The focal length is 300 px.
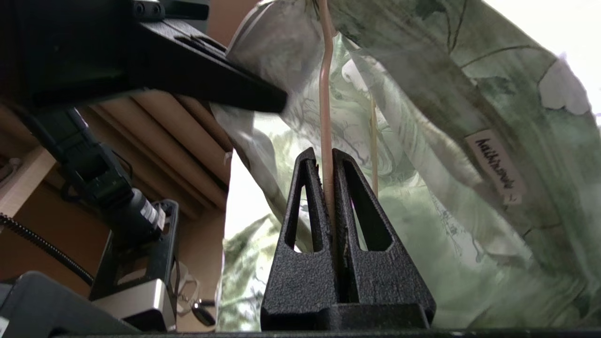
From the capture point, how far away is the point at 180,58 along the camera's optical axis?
0.127 meters

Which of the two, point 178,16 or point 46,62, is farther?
point 178,16

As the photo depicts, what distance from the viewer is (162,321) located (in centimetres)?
48.0

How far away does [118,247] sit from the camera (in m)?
0.599

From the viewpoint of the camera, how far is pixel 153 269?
0.549m

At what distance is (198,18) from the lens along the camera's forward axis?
0.600 feet

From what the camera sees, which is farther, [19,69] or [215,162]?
[215,162]

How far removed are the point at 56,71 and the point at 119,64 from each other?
0.96 inches

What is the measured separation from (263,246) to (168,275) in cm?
19.7

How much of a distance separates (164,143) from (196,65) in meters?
1.189

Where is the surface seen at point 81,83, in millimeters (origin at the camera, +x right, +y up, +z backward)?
(-95, 38, -129)

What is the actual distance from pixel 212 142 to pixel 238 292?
3.032ft

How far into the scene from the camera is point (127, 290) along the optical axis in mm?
510

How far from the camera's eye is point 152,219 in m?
0.611

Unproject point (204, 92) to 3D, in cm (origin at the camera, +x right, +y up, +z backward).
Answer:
(-4.3, 3.4, -13.3)

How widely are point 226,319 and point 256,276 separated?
0.074 m

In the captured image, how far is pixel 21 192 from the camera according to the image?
909 millimetres

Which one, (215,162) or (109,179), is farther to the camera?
(215,162)

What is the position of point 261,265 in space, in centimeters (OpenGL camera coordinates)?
(-6.1, -14.3, -45.5)

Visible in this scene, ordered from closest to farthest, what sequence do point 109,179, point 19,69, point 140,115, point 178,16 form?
point 19,69 < point 178,16 < point 109,179 < point 140,115

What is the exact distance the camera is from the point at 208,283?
4.247ft

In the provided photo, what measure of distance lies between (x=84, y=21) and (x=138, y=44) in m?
0.020

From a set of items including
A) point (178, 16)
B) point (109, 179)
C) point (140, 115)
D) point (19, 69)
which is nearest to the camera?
point (19, 69)
